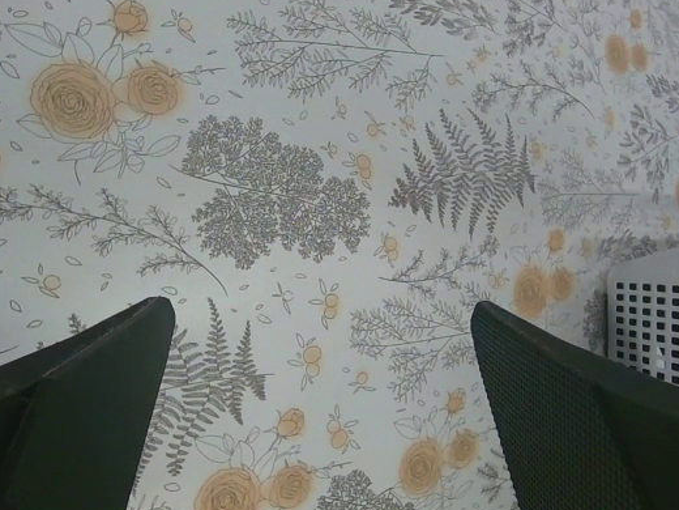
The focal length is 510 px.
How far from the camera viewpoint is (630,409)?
7.6 cm

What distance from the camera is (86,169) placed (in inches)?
10.17

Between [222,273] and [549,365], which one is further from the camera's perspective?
[222,273]

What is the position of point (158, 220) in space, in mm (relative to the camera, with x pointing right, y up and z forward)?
(-99, 19, 277)

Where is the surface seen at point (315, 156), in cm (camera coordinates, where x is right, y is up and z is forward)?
(-1.6, 6.3, 33.0)

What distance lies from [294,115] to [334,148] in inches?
1.36

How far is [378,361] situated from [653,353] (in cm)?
25.0

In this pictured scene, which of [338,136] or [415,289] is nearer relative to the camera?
[338,136]

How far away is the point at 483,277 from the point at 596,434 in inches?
13.14

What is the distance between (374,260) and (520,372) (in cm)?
24.0

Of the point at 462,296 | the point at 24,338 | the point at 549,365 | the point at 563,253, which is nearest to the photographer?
the point at 549,365

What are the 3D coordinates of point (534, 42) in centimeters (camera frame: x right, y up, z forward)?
(16.9, 18.4, 44.4)

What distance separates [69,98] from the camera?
0.254m

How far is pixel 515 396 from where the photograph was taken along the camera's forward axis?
0.119 meters

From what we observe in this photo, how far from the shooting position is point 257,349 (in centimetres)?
30.8

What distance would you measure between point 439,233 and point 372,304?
0.078 meters

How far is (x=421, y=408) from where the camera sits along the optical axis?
37.5 centimetres

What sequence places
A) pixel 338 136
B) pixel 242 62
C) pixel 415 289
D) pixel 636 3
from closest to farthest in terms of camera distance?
pixel 242 62, pixel 338 136, pixel 415 289, pixel 636 3

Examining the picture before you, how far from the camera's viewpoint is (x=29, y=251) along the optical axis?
0.802ft

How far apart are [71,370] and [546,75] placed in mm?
463

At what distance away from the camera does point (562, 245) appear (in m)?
0.461

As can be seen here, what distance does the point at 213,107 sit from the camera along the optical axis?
0.965 feet
